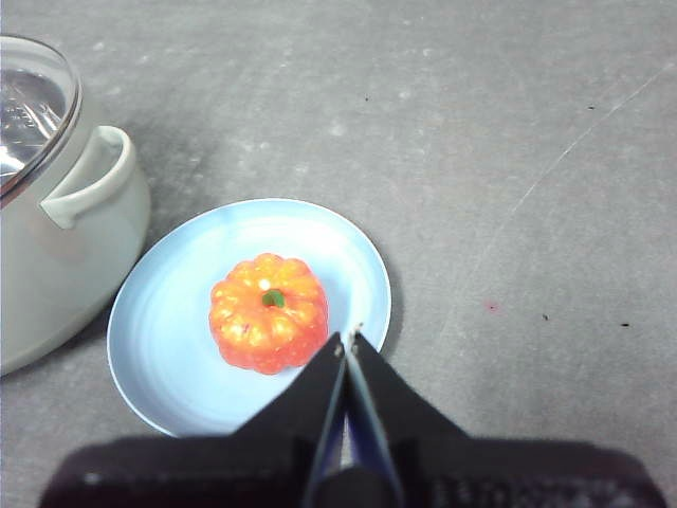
measured depth of point [479, 373] (centimetres): 32.4
golden fruit (x, y): Not in the image
blue plate (x, y): [169, 329]
depth order point [399, 420] vs the pumpkin - farther: pumpkin
